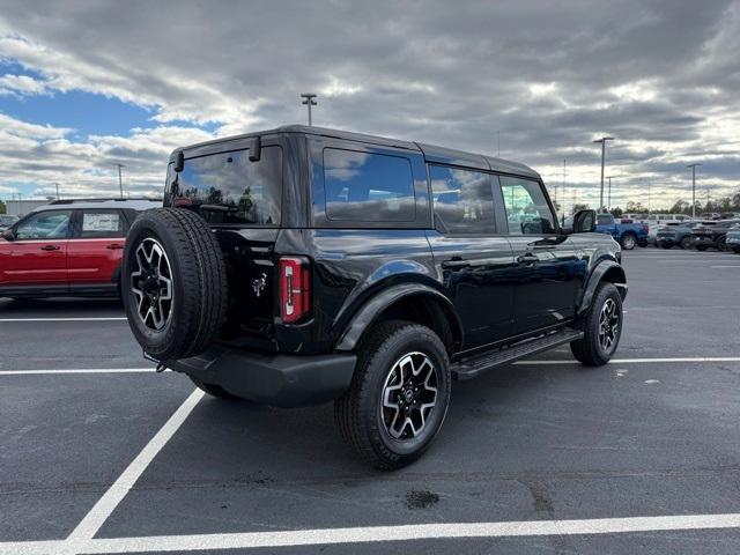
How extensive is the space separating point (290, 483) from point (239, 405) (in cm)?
141

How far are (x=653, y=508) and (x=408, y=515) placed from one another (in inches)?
49.5

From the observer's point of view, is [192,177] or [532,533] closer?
[532,533]

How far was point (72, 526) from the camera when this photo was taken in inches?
104

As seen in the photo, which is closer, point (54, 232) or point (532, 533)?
point (532, 533)

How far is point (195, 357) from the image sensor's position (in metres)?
3.24

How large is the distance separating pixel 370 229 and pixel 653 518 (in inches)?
82.5

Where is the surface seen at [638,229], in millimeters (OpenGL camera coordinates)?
(13706, 2446, -28188)

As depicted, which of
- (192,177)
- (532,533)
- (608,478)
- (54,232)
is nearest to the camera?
(532,533)

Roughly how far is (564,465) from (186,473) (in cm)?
223

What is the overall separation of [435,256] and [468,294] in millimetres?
438

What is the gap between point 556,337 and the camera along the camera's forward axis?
4.88 metres

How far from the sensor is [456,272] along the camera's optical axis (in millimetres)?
3664

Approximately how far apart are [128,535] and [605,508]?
2340 millimetres

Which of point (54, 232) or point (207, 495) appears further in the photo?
point (54, 232)

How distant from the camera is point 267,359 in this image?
2.95 meters

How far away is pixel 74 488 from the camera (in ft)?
9.93

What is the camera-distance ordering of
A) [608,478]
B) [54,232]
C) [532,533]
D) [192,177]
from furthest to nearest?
[54,232], [192,177], [608,478], [532,533]

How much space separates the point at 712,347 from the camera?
20.7 feet

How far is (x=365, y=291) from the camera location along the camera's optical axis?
10.1 ft

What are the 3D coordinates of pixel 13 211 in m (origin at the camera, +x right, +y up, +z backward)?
(-34.15, 6.37, -52.94)

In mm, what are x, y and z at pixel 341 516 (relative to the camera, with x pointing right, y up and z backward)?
(-142, -1194, -2764)

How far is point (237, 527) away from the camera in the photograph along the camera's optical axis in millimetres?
2648
